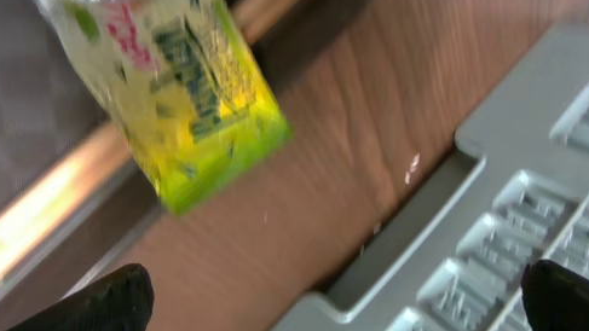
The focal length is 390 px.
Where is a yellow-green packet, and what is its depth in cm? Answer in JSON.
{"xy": [159, 53], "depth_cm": 12.7}
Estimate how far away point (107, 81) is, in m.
0.12
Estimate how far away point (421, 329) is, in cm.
22.8
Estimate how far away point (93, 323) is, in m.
0.07
